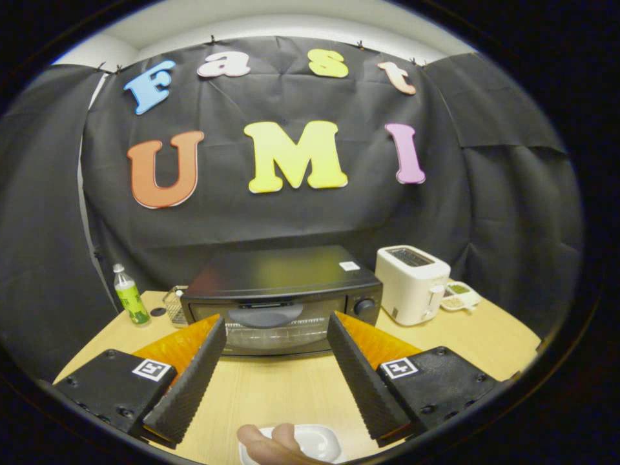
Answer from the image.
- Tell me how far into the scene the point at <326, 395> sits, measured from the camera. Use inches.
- Approximately 9.8in
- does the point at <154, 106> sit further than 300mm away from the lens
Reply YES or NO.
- YES
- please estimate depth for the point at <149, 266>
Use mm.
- Approximately 587mm
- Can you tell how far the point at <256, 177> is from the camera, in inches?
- Approximately 26.4in
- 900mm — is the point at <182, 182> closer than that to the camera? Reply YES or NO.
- YES
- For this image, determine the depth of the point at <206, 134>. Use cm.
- Approximately 62.5cm
